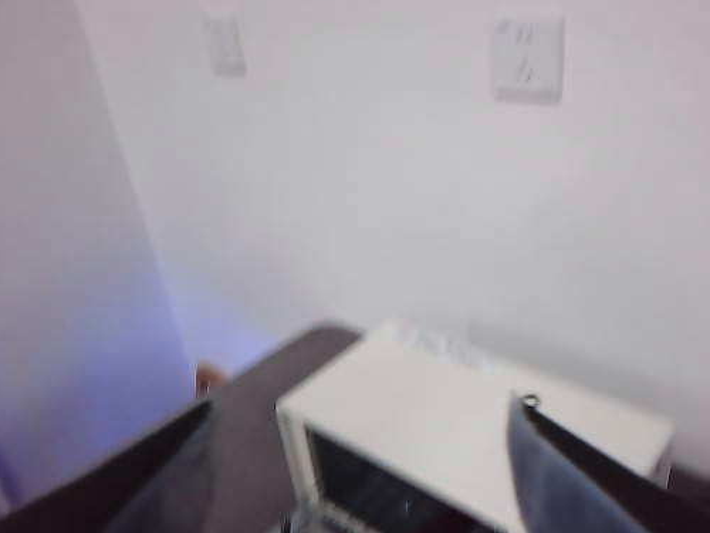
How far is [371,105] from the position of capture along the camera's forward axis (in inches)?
35.25

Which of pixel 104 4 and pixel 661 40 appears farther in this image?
pixel 104 4

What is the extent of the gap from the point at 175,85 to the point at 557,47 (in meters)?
0.761

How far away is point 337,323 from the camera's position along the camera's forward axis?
3.898 feet

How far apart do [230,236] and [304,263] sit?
0.216 m

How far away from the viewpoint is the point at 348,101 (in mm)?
923

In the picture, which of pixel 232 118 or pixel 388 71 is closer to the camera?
pixel 388 71

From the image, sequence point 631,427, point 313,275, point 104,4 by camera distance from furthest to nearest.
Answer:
point 104,4
point 313,275
point 631,427

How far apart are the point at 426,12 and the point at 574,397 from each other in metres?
0.474

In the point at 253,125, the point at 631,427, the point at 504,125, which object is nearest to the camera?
the point at 631,427

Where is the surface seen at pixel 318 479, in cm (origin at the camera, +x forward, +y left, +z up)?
(75.3, 4.3, -25.4)

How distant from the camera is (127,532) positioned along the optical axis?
87mm

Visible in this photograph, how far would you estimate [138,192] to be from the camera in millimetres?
1500

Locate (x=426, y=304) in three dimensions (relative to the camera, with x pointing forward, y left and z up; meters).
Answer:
(0.994, -0.112, -0.060)

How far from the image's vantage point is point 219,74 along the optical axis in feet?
3.615

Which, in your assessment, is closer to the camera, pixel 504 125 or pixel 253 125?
pixel 504 125

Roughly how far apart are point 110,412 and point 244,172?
0.820 meters

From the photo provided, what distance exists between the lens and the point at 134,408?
166.9 cm

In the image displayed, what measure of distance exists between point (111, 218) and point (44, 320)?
0.271m

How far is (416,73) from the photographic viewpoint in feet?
2.694

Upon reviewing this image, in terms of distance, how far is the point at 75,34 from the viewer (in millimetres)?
1332

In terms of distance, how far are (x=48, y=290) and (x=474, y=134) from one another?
1064 millimetres

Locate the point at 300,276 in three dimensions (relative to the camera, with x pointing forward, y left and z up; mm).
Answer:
(1200, 102, -19)
